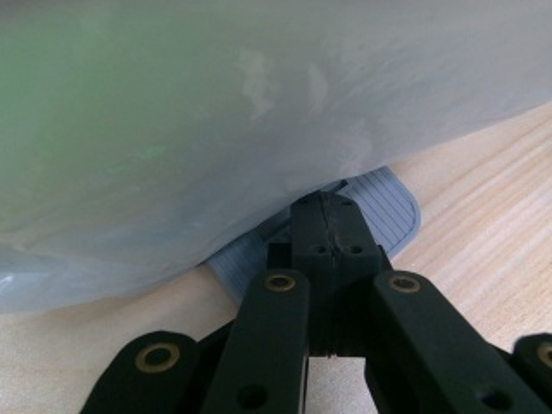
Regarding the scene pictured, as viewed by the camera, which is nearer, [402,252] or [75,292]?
[75,292]

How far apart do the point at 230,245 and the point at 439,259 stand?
0.072 meters

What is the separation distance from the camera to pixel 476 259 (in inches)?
4.93

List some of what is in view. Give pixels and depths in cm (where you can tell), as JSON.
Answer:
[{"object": "white plastic bag", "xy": [183, 121]}, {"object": "ribbed grey pedal", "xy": [385, 202], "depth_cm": 10.8}]

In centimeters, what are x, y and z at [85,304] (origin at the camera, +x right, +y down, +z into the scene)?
(-5.2, 2.7, 10.4)

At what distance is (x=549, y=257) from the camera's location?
128 millimetres

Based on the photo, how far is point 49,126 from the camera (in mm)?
113

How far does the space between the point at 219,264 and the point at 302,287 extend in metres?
0.038

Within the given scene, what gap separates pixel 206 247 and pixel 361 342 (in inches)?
1.82

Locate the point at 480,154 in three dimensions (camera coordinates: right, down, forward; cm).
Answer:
(8.2, -2.1, 14.6)

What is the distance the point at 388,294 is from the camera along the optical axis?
0.065 metres

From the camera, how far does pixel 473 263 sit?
125 millimetres

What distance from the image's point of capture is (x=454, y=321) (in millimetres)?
57

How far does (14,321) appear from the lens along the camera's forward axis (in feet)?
0.340

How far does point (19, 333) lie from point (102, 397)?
0.237 feet

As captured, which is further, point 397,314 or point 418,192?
point 418,192

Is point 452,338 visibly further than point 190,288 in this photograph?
No

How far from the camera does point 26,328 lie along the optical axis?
105mm
